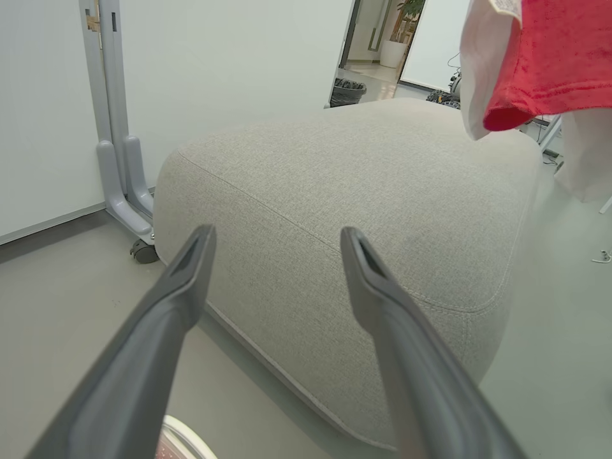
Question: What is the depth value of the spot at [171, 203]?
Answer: 19.2 inches

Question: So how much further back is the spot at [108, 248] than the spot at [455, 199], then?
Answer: 9.8 inches

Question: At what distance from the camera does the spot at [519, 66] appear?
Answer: 8.4 inches

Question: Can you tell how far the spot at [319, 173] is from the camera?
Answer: 17.9 inches

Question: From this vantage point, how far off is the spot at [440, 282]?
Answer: 13.5 inches

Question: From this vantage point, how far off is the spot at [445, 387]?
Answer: 2.5 inches

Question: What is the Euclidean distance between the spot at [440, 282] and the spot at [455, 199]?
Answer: 6.8 inches

